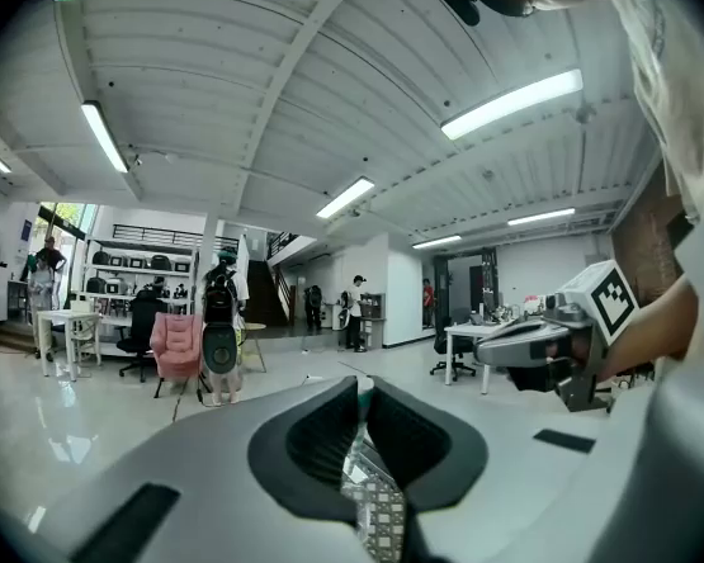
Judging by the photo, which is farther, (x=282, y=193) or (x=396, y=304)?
(x=396, y=304)

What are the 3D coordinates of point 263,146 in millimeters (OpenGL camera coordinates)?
(-1052, 1581, -1876)

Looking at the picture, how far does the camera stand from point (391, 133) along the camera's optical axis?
1.711 meters

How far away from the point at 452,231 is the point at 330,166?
2984 millimetres

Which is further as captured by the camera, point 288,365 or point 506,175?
point 288,365

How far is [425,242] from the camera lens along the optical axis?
4027mm

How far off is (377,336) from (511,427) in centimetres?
325.0

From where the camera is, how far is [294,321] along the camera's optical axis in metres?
5.566

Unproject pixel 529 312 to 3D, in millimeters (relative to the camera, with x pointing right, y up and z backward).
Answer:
(3186, -551, -2630)

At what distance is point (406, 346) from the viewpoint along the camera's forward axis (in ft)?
13.902

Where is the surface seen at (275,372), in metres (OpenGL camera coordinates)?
(-1.157, -1.361, -2.626)

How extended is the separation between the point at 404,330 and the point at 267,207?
4.070 meters

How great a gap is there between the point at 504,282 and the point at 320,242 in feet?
16.232

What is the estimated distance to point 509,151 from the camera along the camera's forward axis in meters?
1.507

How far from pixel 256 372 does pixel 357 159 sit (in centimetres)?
325.1

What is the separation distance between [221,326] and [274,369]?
5.025ft

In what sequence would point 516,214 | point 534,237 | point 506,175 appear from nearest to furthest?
point 506,175, point 516,214, point 534,237

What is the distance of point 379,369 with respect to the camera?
284.1cm

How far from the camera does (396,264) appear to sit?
449.2 centimetres

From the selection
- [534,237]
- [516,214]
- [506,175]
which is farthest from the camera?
[534,237]

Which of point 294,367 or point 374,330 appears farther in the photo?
point 374,330

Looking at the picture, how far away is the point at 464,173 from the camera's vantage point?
2.178 meters

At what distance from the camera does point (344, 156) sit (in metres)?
2.113
